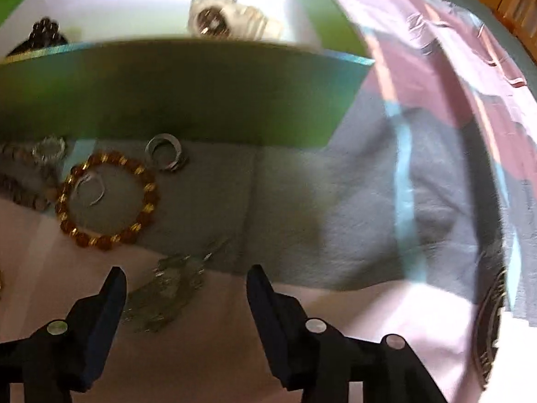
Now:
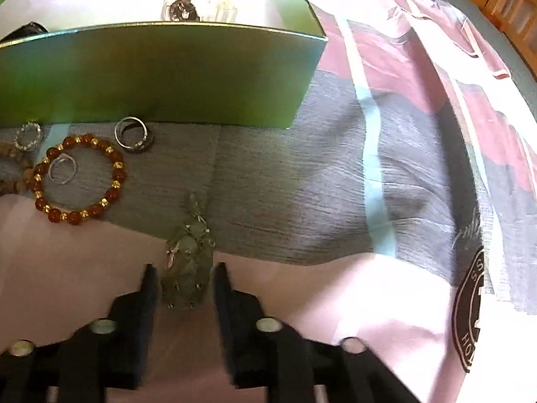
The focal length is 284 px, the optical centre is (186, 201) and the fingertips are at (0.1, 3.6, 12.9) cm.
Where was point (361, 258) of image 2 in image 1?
[392, 285]
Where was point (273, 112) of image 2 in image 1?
[310, 133]
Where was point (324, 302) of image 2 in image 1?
[354, 328]
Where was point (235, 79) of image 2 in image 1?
[272, 99]
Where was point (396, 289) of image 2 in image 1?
[423, 313]
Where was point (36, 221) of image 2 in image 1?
[62, 245]
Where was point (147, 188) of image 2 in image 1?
[181, 212]
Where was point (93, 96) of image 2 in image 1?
[119, 112]
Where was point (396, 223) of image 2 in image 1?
[427, 247]
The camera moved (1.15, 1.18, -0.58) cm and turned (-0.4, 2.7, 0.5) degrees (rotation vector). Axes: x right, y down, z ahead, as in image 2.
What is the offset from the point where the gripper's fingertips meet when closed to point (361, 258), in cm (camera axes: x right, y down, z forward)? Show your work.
Same point in image 1: (392, 285)
Lens distortion: too large to triangulate
Depth by eye ≈ 12.0 cm
Right of the camera ≈ 8.7 cm
Down from the camera ≈ 2.8 cm
From the fingertips = (right, down, depth) - fingertips = (8.7, 2.8, 12.0) - (0.1, 3.6, 12.9) = (8.6, -0.8, -0.9) cm
Between the fingers? no
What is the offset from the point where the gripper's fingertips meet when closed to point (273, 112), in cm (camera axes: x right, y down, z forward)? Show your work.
Same point in image 1: (310, 133)
Lens distortion: too large to triangulate
Depth by eye ≈ 15.3 cm
Right of the camera ≈ 5.0 cm
Down from the camera ≈ -5.2 cm
From the fingertips = (right, down, depth) - fingertips = (5.0, -5.2, 15.3) - (0.1, 3.6, 12.9) = (4.9, -8.8, 2.4) cm
Between the fingers? no
